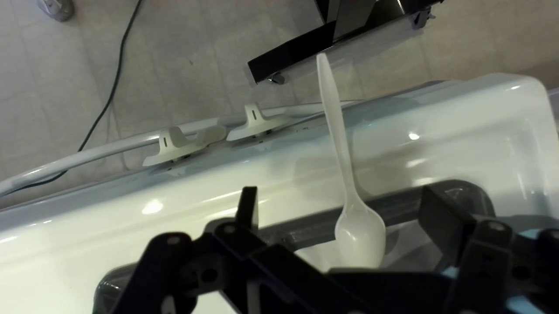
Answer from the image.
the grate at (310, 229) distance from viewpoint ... 8 inches
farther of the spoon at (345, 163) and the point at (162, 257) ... the spoon at (345, 163)
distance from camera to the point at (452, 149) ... 8 inches
